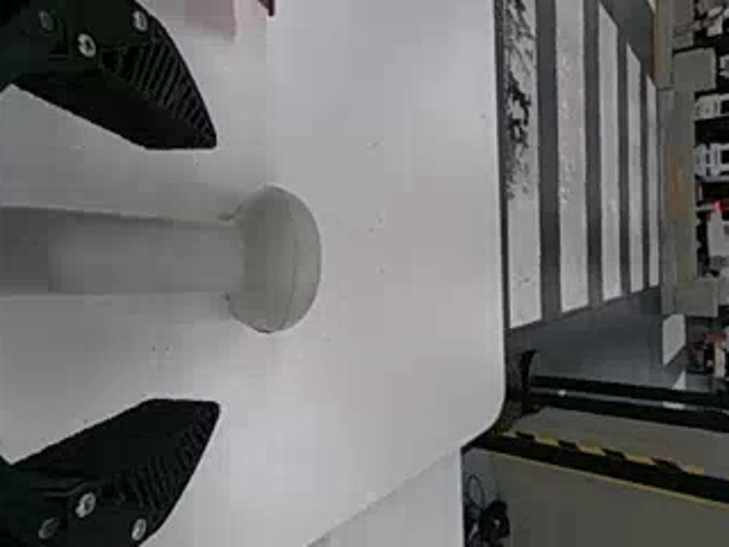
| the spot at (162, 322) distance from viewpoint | 0.245 meters. |
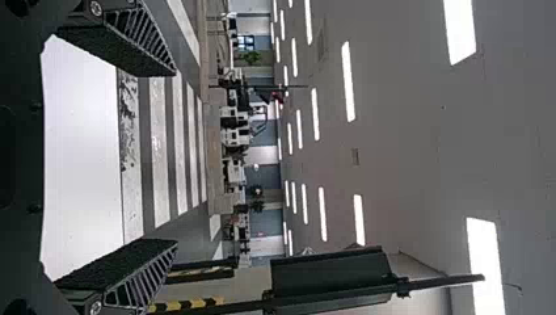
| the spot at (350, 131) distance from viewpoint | 4.653 meters. |
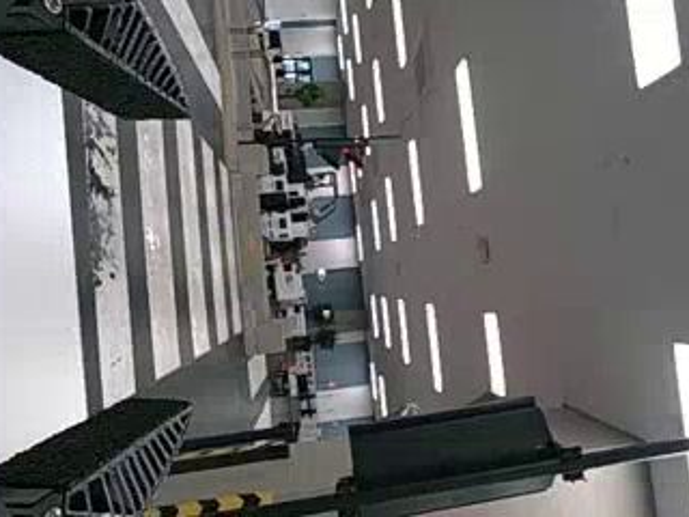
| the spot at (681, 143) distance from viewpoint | 1.905 meters. |
